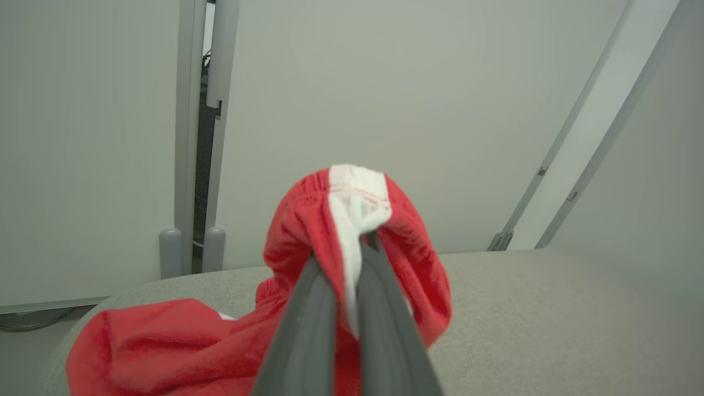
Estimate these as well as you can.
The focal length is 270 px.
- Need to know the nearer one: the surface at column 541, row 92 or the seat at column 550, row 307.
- The seat at column 550, row 307 is nearer.
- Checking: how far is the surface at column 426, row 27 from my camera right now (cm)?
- I'd say 54.5 centimeters.
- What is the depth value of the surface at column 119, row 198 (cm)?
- 45.0 centimeters.
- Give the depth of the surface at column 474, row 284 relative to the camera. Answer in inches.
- Approximately 16.2 inches.
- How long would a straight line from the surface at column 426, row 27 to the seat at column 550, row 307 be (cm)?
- Close to 55.9 centimeters.
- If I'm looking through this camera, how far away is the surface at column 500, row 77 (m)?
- Depth: 0.705 meters.
